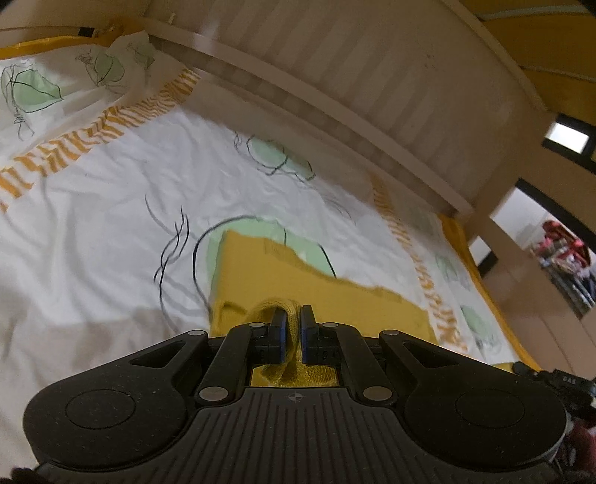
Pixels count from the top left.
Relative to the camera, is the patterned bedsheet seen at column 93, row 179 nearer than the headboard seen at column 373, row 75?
Yes
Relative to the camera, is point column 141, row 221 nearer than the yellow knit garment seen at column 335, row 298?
Yes
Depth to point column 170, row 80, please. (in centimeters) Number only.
71.2
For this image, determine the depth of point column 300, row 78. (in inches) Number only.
35.7
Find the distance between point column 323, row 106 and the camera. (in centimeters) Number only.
93.9
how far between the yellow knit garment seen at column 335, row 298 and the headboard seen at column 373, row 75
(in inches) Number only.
36.8
